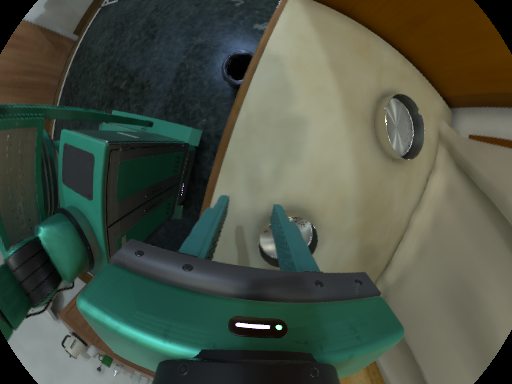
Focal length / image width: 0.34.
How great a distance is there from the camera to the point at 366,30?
0.188 m

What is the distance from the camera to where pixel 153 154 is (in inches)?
17.94

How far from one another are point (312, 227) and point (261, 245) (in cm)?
9.1

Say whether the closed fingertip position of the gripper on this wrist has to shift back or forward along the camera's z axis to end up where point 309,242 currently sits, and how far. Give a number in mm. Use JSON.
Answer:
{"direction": "forward", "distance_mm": 81}

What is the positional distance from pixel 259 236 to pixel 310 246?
96mm

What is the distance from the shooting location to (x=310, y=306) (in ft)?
0.179

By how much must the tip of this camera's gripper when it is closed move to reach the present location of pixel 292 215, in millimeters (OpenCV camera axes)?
(60, 14, 43)

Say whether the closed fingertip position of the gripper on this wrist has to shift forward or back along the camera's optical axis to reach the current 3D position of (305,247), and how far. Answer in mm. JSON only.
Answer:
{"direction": "back", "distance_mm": 88}

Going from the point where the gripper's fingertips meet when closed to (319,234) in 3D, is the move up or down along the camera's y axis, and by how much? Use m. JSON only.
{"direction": "down", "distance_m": 0.054}

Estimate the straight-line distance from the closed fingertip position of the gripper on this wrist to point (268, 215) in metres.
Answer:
0.075

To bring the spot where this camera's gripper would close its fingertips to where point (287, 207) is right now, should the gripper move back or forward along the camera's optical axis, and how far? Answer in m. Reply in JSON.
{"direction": "forward", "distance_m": 0.066}

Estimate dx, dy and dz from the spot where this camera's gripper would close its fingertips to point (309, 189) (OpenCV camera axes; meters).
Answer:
(0.091, -0.024, 0.059)

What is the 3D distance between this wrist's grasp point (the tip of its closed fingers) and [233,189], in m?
0.067

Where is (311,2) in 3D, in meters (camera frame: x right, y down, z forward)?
(0.104, -0.354, 0.175)

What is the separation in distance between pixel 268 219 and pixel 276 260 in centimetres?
8.2

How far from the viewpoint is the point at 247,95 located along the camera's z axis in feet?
0.748

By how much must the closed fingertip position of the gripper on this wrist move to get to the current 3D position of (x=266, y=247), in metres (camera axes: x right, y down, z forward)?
(0.025, 0.074, 0.081)

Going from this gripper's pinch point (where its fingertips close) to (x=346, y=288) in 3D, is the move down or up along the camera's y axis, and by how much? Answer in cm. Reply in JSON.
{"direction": "down", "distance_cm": 2.5}

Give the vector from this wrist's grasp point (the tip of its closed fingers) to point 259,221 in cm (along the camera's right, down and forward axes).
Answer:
(1.2, 2.7, 7.0)

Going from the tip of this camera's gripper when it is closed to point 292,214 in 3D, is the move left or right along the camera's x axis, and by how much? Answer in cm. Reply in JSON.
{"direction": "right", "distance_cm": 6.1}
